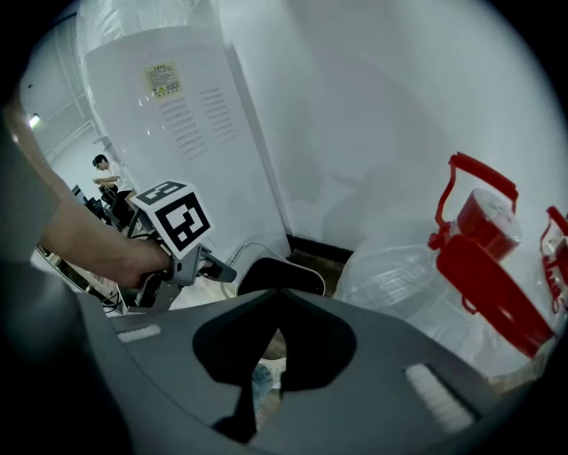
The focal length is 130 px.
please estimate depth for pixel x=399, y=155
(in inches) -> That's 7.7 in.
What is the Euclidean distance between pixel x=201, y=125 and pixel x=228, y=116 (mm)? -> About 67 mm, straight-line.
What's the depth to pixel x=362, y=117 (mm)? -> Roughly 187 mm from the viewpoint.
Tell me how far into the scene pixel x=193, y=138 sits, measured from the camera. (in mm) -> Depth: 193 mm.
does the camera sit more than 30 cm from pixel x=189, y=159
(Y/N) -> N
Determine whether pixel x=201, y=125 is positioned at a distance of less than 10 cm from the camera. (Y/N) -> N
